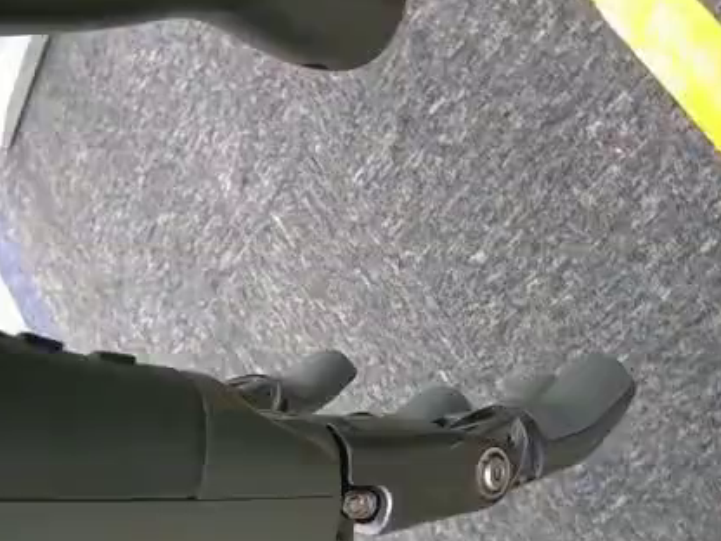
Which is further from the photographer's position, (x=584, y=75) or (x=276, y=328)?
(x=276, y=328)

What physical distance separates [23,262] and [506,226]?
83.9cm

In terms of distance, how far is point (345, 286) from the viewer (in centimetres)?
72.9

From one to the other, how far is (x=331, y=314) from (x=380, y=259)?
89 millimetres

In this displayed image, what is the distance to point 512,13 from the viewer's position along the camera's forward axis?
1.854 ft

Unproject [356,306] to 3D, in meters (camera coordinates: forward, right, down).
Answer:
(0.724, -0.003, 0.035)

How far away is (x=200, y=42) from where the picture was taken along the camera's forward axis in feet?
2.674

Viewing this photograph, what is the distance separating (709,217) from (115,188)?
2.365ft

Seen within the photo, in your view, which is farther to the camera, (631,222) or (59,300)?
(59,300)

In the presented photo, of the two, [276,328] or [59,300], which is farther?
[59,300]

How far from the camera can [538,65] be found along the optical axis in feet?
1.832

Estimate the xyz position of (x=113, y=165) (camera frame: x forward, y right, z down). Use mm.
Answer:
(956, -301, -128)

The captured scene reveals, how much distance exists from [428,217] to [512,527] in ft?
0.928

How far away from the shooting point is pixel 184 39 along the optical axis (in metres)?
0.831

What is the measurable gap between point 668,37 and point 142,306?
70.6cm

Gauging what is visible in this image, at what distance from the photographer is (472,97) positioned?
602mm

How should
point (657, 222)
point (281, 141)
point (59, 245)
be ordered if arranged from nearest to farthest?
1. point (657, 222)
2. point (281, 141)
3. point (59, 245)

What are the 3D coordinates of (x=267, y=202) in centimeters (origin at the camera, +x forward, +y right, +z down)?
(78.4, -9.3, -6.9)

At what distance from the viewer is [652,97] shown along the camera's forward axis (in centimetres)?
50.4

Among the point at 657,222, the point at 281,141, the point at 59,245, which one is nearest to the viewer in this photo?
the point at 657,222

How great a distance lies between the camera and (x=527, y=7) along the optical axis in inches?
21.93

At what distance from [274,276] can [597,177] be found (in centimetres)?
37.2

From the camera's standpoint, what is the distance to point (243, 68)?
776mm
